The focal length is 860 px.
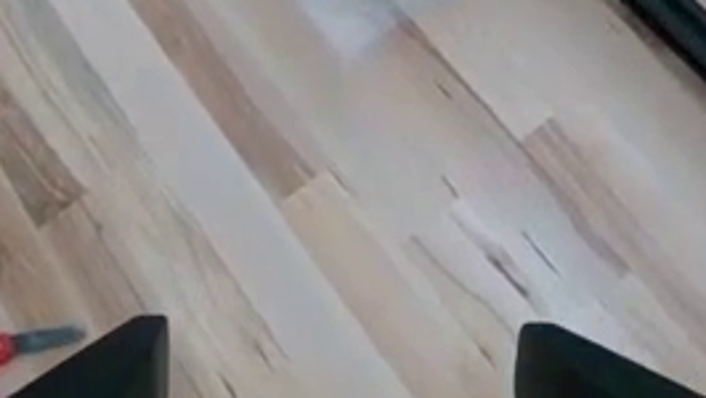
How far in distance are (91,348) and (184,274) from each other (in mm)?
424

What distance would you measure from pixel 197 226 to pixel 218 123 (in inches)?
2.62

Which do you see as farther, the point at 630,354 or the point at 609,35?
the point at 609,35

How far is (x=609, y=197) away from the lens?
479 millimetres

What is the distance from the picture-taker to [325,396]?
47.5 cm

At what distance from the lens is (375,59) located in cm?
52.4

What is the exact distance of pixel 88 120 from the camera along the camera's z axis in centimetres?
54.8

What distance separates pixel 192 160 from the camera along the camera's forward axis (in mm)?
527

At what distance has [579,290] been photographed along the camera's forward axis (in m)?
0.468

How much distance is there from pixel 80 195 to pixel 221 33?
13.7cm

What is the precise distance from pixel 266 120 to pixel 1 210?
18.4cm

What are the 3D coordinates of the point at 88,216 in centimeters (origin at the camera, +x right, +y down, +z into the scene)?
(-16.6, 1.1, 52.9)

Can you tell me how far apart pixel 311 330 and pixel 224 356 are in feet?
0.175

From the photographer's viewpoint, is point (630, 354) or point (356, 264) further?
point (356, 264)

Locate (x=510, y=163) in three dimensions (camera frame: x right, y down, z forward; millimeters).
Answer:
(87, -20, 493)

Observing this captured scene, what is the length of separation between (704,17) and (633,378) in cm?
43.3

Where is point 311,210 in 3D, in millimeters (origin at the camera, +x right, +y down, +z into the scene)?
(-25, 7, 505)

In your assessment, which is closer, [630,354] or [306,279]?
[630,354]

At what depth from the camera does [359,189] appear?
0.504 meters

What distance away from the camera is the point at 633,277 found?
18.35 inches

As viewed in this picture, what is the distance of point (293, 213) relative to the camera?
1.664 ft
